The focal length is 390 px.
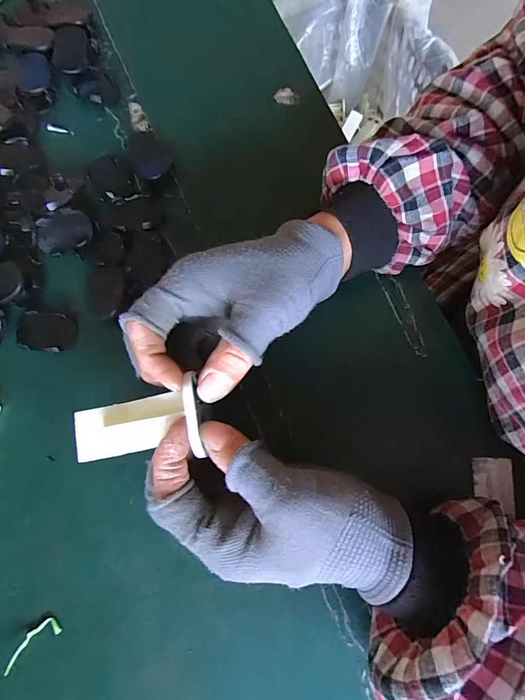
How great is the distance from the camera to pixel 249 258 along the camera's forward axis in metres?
0.211

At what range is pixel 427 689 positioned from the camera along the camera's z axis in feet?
0.538

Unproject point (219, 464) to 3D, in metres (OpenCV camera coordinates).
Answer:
(-0.022, 0.058, 0.196)

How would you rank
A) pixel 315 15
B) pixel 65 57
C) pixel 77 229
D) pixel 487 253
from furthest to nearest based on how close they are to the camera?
pixel 315 15
pixel 65 57
pixel 77 229
pixel 487 253

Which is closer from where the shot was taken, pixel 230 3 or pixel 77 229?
pixel 77 229

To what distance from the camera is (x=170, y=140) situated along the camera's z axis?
33.0 cm

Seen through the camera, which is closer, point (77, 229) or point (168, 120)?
point (77, 229)

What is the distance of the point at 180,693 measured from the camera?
0.234m

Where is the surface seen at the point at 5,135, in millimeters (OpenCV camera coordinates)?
(-210, -175, 315)

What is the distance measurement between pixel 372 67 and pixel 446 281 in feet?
2.409

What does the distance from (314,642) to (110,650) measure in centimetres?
12.9

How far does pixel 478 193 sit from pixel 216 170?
198mm

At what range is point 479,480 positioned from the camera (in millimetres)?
252

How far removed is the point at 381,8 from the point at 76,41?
729mm

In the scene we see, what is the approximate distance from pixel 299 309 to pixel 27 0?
0.414m

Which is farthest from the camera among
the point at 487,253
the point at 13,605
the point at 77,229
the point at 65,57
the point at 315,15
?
the point at 315,15

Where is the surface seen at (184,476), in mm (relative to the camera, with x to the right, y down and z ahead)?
(-40, 65, 199)

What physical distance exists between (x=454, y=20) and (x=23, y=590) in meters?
1.906

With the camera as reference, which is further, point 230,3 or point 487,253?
point 230,3

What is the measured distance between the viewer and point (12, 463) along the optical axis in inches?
10.47

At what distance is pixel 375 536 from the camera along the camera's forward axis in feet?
0.593

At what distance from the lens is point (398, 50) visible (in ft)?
2.644

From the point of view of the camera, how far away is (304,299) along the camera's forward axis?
21.2 cm
